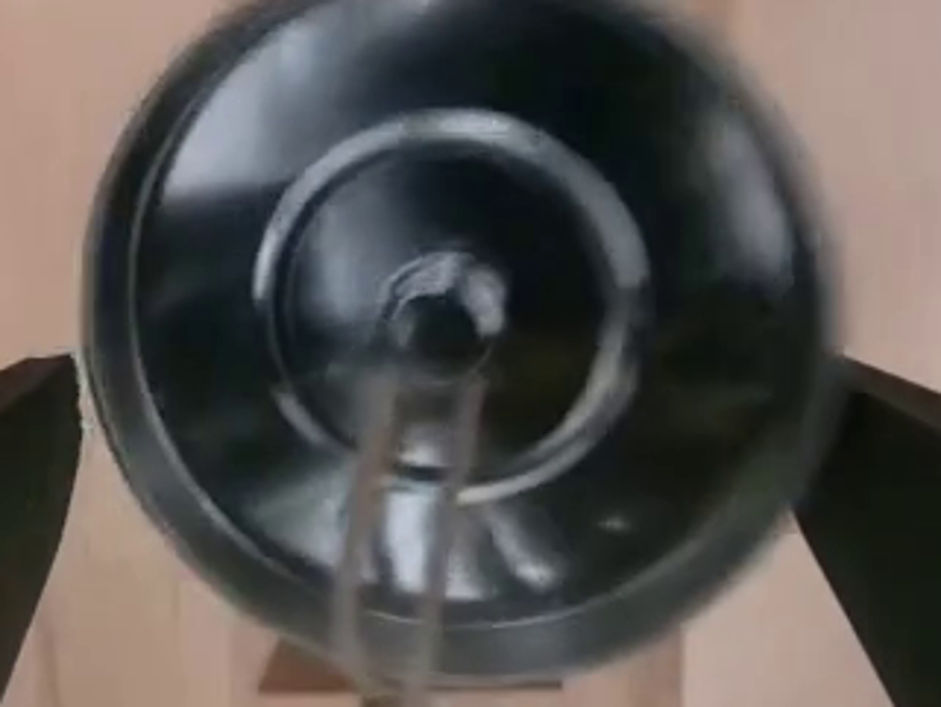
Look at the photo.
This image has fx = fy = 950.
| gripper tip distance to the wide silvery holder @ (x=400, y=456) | 0.4 in |
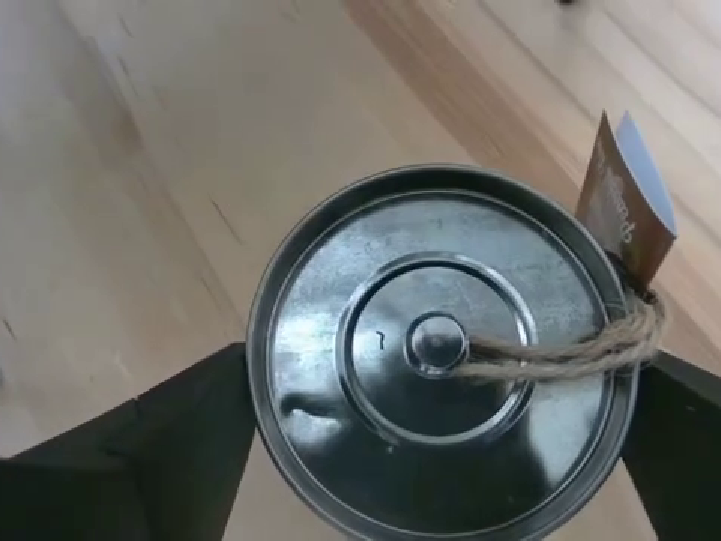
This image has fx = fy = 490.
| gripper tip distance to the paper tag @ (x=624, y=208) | 2.0 in |
